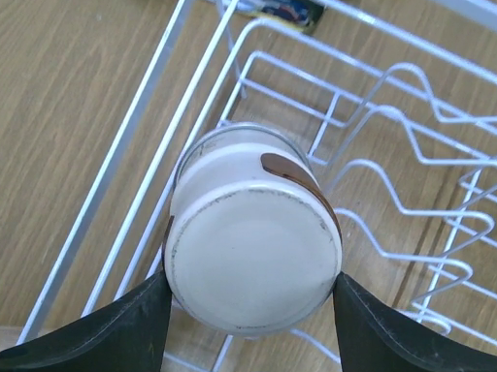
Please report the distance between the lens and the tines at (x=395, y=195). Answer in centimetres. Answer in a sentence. The range from the camera to the tines at (x=395, y=195) is 27.3 cm.
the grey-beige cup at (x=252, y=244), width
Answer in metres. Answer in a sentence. A gripper closing on the grey-beige cup at (x=252, y=244) needs an opening of about 0.060 m.
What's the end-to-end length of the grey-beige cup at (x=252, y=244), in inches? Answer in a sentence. The length of the grey-beige cup at (x=252, y=244) is about 3.4 in.
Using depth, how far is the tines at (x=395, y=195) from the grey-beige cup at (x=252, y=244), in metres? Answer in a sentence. As the crow flies, the tines at (x=395, y=195) to the grey-beige cup at (x=252, y=244) is 0.177 m.
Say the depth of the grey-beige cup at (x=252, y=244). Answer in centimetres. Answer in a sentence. The grey-beige cup at (x=252, y=244) is at a depth of 12.7 cm.
